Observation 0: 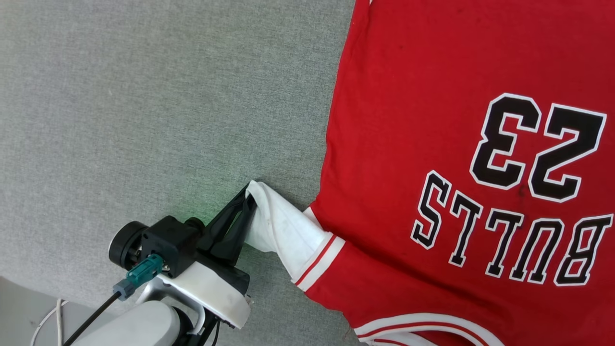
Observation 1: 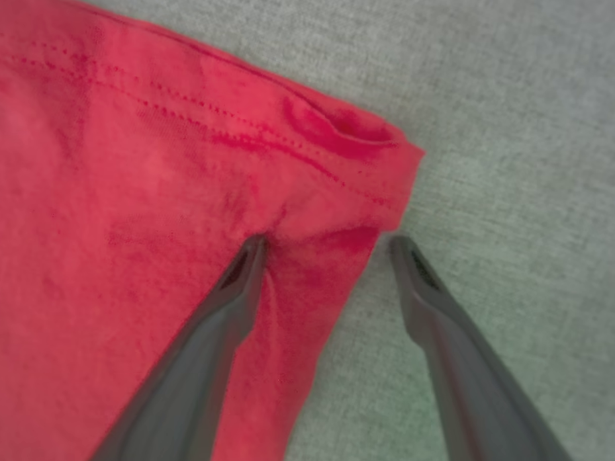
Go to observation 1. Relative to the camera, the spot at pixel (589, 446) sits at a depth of 0.099m.
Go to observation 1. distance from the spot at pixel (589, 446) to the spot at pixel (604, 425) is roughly 0.009m
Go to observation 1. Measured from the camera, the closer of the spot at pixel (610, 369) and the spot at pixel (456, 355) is the spot at pixel (456, 355).
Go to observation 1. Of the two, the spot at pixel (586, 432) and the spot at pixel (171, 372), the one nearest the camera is the spot at pixel (171, 372).
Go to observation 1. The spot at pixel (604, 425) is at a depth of 0.097m.
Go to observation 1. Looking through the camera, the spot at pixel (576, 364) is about 0.093m away.
